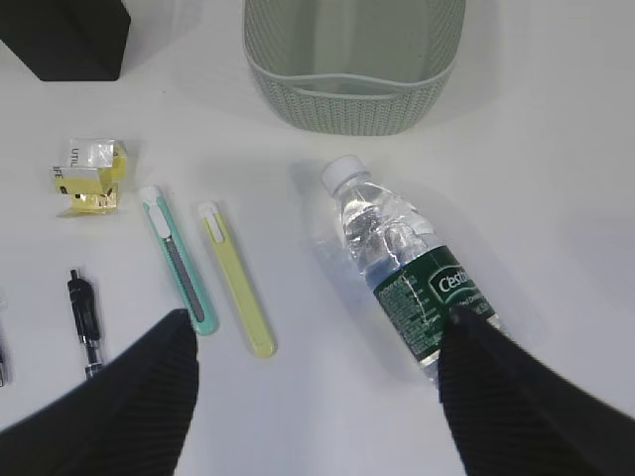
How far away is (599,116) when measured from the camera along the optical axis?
0.401 metres

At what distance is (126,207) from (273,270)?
13.3cm

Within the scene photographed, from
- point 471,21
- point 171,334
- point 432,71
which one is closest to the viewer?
point 171,334

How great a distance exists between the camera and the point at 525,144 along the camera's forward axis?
39.7cm

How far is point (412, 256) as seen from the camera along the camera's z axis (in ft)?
1.027

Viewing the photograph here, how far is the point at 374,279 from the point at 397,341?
0.056m

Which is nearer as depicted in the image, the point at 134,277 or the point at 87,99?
the point at 134,277

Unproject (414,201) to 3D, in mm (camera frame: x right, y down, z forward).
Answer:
(75, -14, 386)

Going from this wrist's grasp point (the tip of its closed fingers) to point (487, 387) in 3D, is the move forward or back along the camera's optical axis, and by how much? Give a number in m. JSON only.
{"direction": "back", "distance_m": 0.030}

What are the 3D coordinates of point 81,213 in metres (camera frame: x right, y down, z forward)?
(-0.193, -0.005, 0.397)

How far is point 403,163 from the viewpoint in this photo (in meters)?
0.397

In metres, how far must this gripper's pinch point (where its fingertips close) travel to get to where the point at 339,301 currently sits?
0.244

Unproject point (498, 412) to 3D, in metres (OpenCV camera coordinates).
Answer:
(0.032, 0.034, 0.087)

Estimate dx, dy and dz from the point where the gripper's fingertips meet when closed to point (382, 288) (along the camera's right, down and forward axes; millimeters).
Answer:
(43, 20, 200)

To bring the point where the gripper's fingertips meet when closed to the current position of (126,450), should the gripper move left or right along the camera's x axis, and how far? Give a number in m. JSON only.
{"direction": "left", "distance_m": 0.029}

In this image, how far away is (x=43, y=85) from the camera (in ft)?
1.453

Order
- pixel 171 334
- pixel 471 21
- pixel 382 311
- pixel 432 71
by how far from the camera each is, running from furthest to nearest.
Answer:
pixel 471 21 > pixel 432 71 > pixel 382 311 > pixel 171 334

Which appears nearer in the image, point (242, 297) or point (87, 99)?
point (242, 297)

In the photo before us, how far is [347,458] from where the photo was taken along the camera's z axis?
32.7 cm

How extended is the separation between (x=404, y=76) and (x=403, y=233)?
6.63 inches

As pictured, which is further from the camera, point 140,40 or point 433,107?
point 140,40

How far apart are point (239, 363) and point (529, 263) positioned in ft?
0.740

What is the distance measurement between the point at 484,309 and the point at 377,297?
6.9 cm

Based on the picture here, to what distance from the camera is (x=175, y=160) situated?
1.346ft

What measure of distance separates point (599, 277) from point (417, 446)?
0.590 ft

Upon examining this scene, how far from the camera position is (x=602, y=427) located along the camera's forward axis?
0.229 ft

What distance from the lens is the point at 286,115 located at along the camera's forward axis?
1.262 feet
